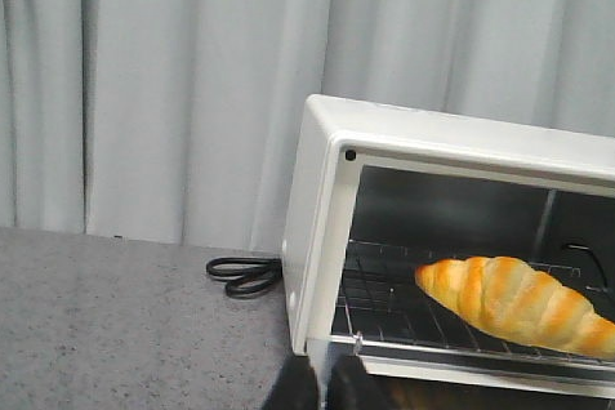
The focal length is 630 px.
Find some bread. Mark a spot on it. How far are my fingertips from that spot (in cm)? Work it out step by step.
Where the fingertips would meet: pixel (323, 401), depth ~ 11.6 cm
Bread: pixel (507, 298), depth ~ 45.3 cm
Forward = object depth - fingertip depth = 45.3 - 11.6 = 33.7 cm
Right of the fingertips ~ 13.0 cm
Down from the fingertips ~ 2.2 cm
Total distance = sqrt(forward**2 + right**2 + down**2) = sqrt(33.7**2 + 13.0**2 + 2.2**2) = 36.2 cm
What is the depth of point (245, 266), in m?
0.682
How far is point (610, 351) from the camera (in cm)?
46.4
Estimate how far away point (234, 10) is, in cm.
67.7
